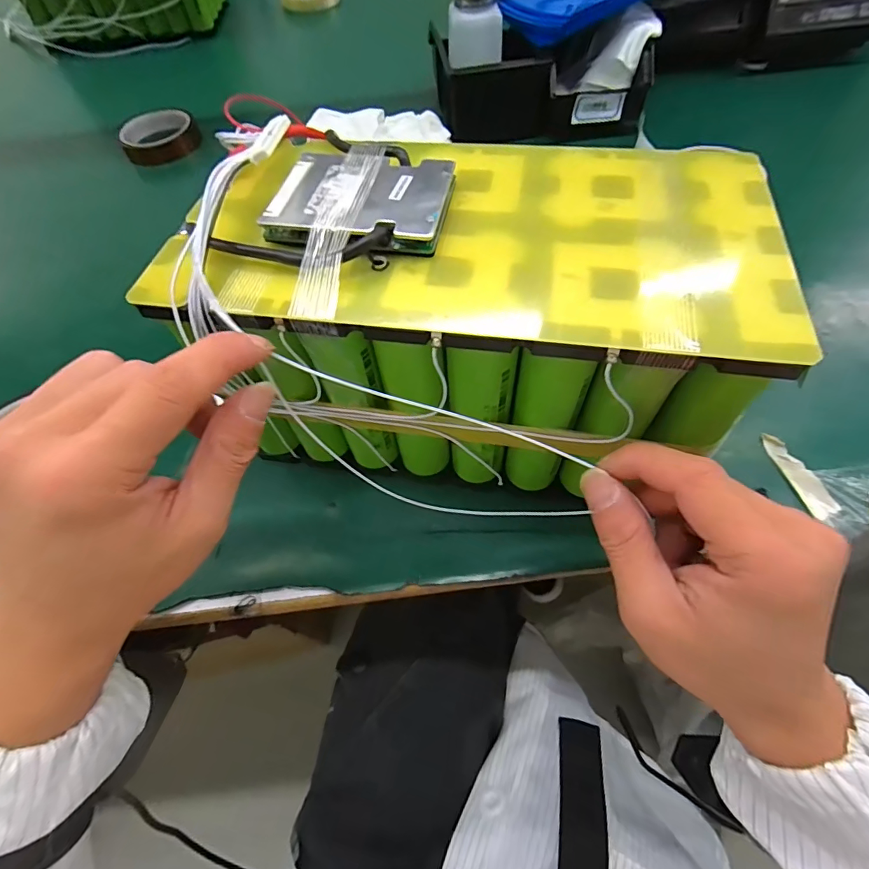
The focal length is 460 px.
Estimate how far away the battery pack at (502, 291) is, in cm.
25.5
